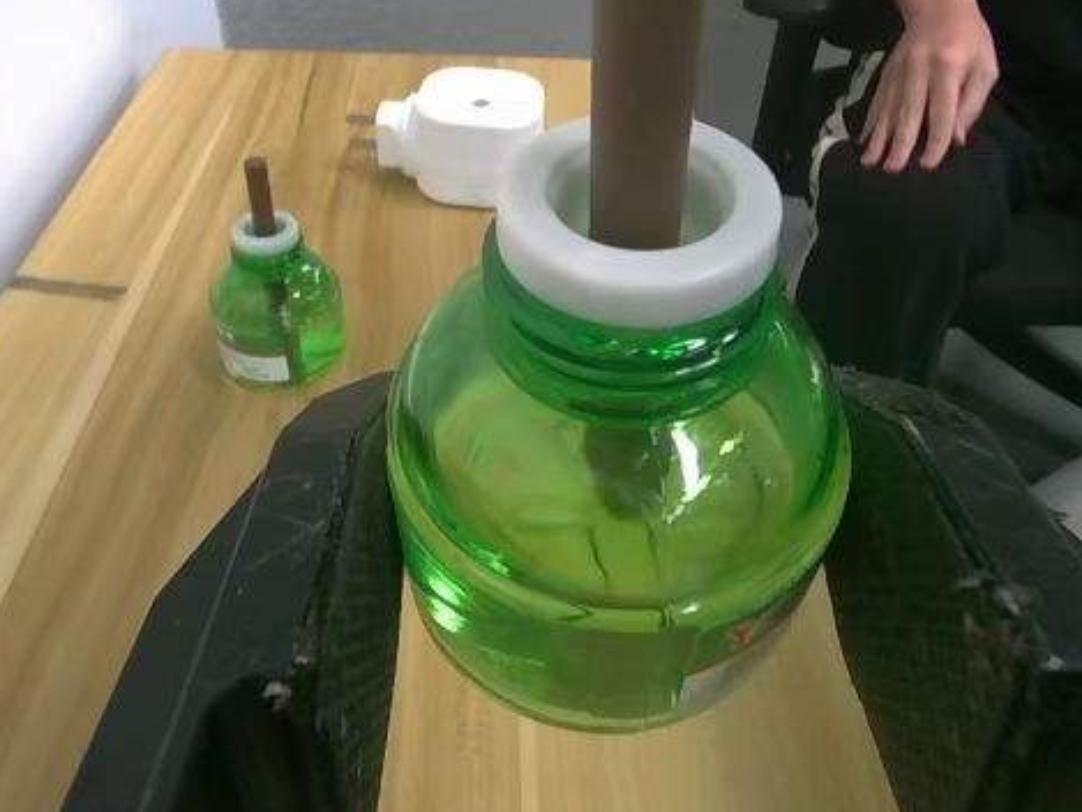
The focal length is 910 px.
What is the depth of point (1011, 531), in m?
0.064
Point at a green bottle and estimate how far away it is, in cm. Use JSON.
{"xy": [619, 437], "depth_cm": 6.9}
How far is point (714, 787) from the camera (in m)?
0.206
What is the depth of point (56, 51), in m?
0.407
